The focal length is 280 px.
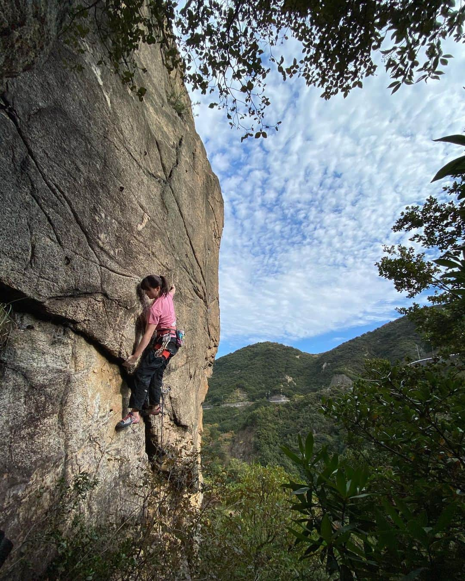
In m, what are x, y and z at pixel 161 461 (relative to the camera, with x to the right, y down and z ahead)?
(-1.16, 2.80, 4.54)

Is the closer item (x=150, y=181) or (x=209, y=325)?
(x=150, y=181)

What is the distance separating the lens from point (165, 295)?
479 centimetres

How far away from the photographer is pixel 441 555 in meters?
0.92

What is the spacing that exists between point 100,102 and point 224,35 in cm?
200

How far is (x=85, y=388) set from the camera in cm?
362

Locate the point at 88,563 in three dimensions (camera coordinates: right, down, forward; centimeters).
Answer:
(-132, 250, 254)

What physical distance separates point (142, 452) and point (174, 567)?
1930 mm

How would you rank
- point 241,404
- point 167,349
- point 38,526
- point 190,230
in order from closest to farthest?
point 38,526 → point 167,349 → point 190,230 → point 241,404

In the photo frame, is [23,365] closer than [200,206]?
Yes

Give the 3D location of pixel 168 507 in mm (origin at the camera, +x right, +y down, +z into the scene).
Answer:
(-808, 2763, 3521)

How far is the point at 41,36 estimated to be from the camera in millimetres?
3330

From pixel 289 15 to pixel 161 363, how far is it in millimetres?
5201

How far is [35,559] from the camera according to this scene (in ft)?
8.36

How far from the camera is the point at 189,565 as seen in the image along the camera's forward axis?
3.25 m

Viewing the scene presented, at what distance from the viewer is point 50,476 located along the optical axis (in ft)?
9.75

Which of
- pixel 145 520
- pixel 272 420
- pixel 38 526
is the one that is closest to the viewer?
pixel 38 526

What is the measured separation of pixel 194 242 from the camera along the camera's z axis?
684cm

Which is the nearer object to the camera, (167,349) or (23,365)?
(23,365)

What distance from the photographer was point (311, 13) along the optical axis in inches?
126

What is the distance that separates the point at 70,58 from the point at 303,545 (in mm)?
5550

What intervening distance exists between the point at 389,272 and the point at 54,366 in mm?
7547

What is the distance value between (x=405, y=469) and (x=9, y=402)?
11.5 ft
